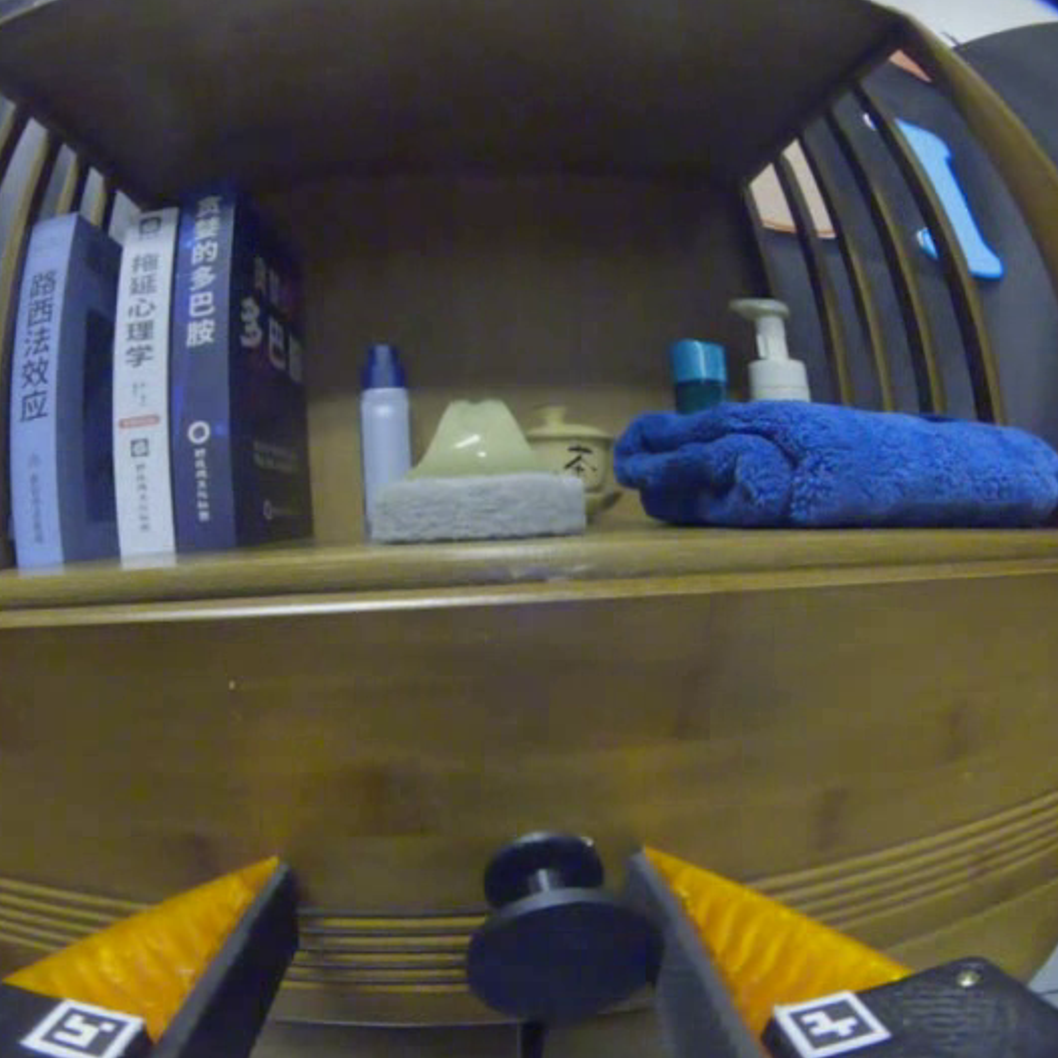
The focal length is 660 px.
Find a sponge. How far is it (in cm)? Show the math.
Location: (429, 507)
Edge pixels: (373, 511), (584, 502)
Apparent size = √((584 − 373)² + (511 − 502)²) = 211 px
Physical size ≈ 6.9 cm
Distance from the camera = focal length × physical size ÷ apparent size = 660 × 6.9 ÷ 211 = 21.6 cm
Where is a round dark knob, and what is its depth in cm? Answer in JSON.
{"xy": [564, 944], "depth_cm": 11.1}
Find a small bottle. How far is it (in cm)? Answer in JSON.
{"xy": [385, 387], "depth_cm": 38.1}
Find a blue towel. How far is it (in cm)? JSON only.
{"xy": [735, 461], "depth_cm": 21.8}
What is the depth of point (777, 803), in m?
0.142
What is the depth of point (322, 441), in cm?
47.2
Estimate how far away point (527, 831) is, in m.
0.140
